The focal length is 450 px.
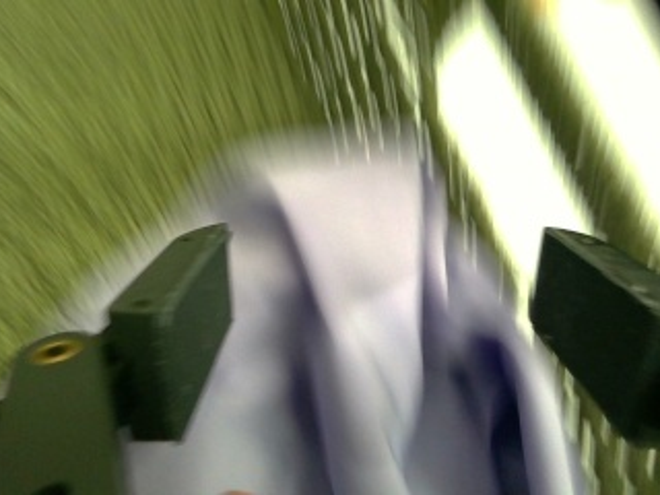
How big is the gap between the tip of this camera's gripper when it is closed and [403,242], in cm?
11.6

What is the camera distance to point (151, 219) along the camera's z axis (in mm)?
181

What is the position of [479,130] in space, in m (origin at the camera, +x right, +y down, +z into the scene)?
(0.093, -0.073, 0.277)

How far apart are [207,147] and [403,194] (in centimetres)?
10.0

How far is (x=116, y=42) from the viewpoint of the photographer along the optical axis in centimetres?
19.3

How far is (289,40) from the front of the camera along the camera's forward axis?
0.231m

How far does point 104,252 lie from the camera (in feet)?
0.562

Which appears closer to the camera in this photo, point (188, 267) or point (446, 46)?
point (188, 267)

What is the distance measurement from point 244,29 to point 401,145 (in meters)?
0.099

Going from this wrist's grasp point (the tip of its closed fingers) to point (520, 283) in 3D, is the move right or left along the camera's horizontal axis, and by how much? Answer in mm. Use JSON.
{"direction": "right", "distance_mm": 98}

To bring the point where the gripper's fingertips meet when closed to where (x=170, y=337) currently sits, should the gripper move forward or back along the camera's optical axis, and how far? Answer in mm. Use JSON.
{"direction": "back", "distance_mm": 37}

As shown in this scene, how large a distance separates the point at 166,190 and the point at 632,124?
38.4cm

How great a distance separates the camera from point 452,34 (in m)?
0.289

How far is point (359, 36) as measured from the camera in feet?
0.824

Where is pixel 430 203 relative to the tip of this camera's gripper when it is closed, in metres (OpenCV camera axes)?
(0.042, -0.026, 0.129)

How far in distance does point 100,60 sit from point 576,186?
298mm

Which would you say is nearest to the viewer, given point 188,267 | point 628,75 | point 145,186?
point 188,267

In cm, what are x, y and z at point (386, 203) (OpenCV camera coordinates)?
(2.9, -2.3, 22.8)

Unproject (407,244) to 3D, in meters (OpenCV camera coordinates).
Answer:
(0.039, -0.002, 0.225)

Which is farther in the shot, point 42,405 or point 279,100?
point 279,100

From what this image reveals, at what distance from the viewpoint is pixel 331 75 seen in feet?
0.777

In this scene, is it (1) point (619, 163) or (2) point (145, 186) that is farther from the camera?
(1) point (619, 163)

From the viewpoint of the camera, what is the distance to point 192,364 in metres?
0.083

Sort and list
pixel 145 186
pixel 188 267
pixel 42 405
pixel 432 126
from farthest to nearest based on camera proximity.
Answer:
1. pixel 432 126
2. pixel 145 186
3. pixel 188 267
4. pixel 42 405

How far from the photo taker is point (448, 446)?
0.211 m

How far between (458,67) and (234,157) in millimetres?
167

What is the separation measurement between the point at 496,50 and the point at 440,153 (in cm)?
11.1
